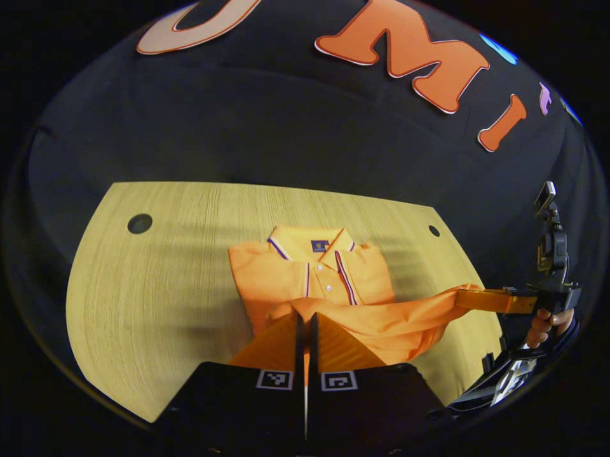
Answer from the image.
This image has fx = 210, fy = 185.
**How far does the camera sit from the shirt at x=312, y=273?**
Around 0.363 m.

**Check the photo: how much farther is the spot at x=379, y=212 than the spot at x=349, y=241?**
Around 0.137 m.

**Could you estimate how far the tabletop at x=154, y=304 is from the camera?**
Around 0.236 m.

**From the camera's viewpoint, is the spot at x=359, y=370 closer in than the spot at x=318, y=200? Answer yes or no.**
Yes.

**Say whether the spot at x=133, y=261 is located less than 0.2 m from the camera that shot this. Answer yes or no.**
No.

